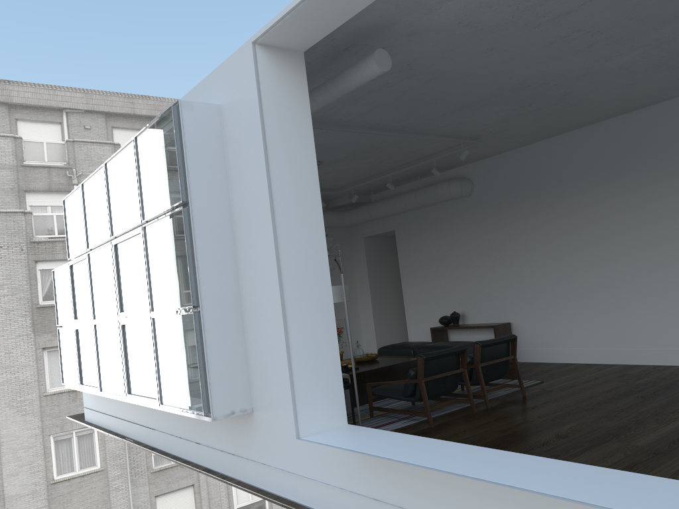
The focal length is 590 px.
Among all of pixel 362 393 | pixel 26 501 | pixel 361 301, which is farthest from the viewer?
pixel 26 501

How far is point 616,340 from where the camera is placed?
7.81 meters

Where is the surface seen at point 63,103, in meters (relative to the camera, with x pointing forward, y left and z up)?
(14.68, 6.90, 3.78)

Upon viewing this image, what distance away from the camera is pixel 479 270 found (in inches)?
377

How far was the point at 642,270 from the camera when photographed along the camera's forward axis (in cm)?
749

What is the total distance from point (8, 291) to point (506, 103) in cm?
1199

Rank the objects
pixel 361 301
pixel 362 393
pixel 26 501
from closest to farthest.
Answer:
pixel 362 393 → pixel 361 301 → pixel 26 501

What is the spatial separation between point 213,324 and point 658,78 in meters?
5.27

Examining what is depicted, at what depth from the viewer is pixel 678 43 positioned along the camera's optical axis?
17.2 ft

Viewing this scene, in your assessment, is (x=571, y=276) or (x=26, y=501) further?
(x=26, y=501)

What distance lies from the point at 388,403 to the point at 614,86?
4339 mm

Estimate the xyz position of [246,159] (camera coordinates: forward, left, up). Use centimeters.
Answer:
(428, 68, 69)

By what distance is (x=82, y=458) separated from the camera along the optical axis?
548 inches

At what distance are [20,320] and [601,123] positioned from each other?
41.5 ft

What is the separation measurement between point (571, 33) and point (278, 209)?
3021mm

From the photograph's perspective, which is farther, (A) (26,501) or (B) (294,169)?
(A) (26,501)

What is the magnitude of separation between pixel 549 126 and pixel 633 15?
3273 mm

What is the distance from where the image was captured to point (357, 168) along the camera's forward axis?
8908mm

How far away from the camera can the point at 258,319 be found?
427cm

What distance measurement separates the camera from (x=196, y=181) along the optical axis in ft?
14.3

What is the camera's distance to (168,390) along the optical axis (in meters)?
20.7

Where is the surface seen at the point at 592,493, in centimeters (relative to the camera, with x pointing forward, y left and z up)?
(199, -85, -81)

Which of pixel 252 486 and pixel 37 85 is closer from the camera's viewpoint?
pixel 252 486
